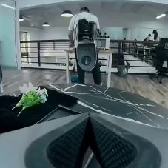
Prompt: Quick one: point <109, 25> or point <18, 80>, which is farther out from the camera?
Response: Of point <18, 80> and point <109, 25>, the one farther from the camera is point <109, 25>.

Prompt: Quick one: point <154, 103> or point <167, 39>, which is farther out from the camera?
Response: Of point <167, 39> and point <154, 103>, the one farther from the camera is point <167, 39>.

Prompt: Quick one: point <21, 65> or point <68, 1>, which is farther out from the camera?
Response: Of point <68, 1> and point <21, 65>, the one farther from the camera is point <21, 65>.

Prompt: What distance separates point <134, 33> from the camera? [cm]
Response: From where the picture was taken, point <134, 33> is about 428 centimetres away.

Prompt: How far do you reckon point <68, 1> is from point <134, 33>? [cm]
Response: distance from point <68, 1> to point <134, 33> is roughly 316 centimetres

